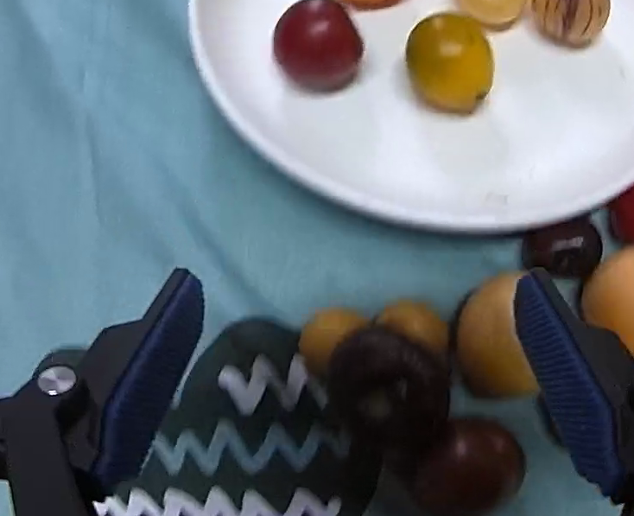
How much distance separates the camera from the spot at 392,54, in m? Digits only. 0.24
What distance separates the spot at 529,98 from the camera, in m? Digits only. 0.22
From where the camera stands, is the spot at 592,86 or the spot at 567,251 closer? spot at 567,251
Camera-to-spot at 125,283 range, in m? Digits only. 0.21
What's the as-the-crow-flies distance from the spot at 567,251 to the spot at 592,86, in m? Digits only. 0.09
Estimate depth: the spot at 161,195. [m] Digits only. 0.22
From the camera, how far is the spot at 377,386, in m? Digits only. 0.16
Using depth, how far is the spot at 377,386 from the spot at 392,54, in m? Digits only. 0.16
